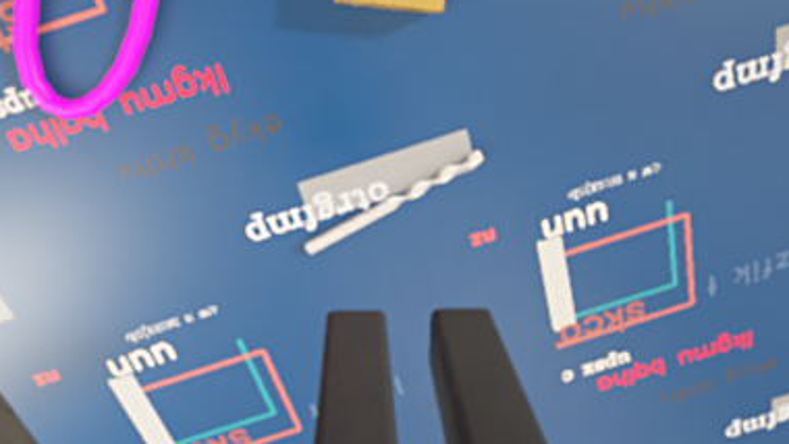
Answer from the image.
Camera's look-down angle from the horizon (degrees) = 64
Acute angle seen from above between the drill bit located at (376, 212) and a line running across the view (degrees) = 27
